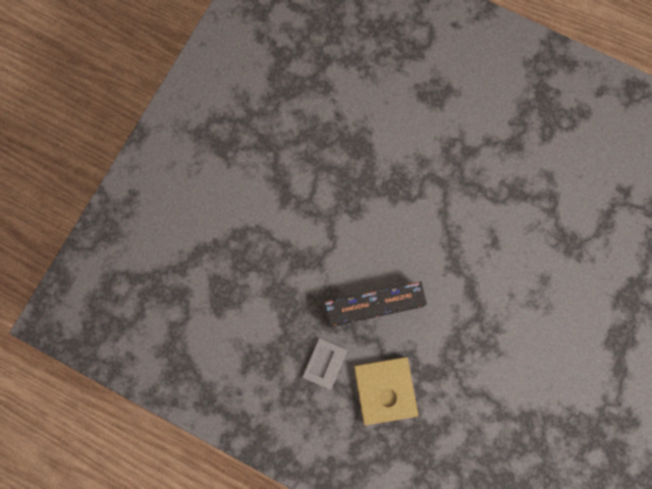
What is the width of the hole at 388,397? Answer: 29 mm
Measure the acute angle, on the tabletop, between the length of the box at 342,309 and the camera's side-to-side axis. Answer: 12 deg
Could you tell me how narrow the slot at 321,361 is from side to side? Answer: 25 mm
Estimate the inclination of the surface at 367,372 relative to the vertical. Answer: 90 deg
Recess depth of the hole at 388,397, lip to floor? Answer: 11 mm
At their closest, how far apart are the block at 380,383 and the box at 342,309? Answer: 71 mm
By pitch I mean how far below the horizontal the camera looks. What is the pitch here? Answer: 79 deg
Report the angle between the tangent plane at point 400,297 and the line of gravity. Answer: 90 deg
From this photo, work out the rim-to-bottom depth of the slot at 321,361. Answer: 8 mm
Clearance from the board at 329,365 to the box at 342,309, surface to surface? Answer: 24 mm
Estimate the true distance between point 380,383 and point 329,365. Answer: 88 mm
